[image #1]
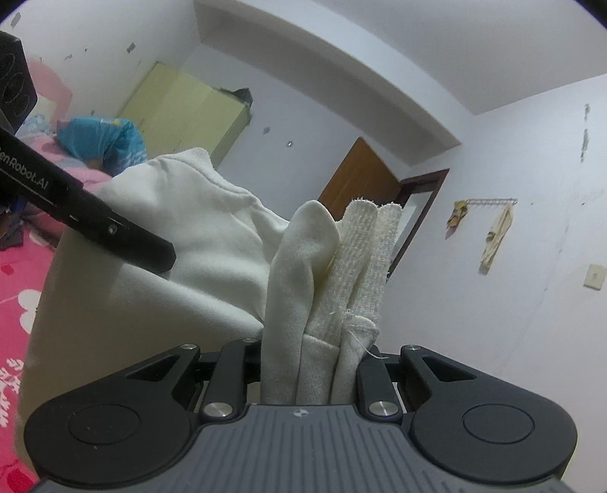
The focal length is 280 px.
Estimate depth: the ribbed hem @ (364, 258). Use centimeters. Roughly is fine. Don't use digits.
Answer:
ten centimetres
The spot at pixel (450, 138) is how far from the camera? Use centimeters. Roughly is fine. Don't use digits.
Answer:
one hundred ninety-one centimetres
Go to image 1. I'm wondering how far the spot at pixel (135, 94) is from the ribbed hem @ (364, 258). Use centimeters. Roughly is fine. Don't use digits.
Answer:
two hundred seventy centimetres
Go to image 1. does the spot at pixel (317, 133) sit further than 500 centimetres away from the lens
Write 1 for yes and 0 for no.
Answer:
0
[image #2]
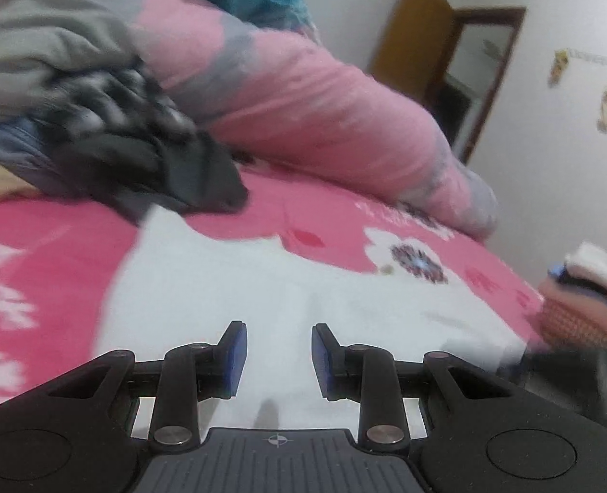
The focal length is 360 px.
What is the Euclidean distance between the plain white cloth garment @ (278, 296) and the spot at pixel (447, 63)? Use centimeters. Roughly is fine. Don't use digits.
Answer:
two hundred ninety-five centimetres
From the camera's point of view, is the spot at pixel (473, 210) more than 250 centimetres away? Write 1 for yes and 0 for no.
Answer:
0
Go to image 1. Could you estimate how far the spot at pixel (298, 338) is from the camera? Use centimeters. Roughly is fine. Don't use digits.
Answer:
nine centimetres
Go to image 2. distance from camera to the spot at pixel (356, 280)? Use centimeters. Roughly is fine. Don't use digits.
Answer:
thirty-nine centimetres
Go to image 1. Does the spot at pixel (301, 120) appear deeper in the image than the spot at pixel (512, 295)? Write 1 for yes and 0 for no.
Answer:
1
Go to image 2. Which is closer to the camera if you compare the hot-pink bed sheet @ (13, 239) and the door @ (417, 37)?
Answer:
the hot-pink bed sheet
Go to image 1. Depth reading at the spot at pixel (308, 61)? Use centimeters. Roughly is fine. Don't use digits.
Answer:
two hundred twenty-nine centimetres
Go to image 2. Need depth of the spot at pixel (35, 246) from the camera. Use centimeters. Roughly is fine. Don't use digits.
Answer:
twenty-two centimetres
